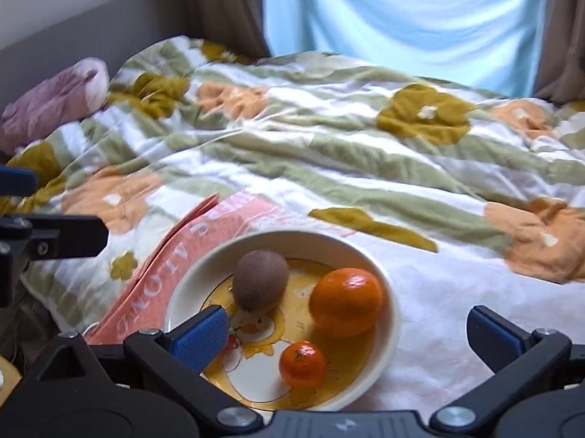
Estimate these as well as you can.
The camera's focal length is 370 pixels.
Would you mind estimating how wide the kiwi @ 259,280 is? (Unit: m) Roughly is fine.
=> 0.05 m.
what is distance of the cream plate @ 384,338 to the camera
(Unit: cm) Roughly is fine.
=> 29 cm.
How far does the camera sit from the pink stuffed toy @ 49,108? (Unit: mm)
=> 777 mm.
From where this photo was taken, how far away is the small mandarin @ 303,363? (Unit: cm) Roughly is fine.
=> 26 cm.
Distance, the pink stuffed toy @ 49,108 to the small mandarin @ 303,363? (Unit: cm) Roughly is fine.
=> 105 cm.
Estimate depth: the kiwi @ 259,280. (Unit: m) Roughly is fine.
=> 0.31 m.
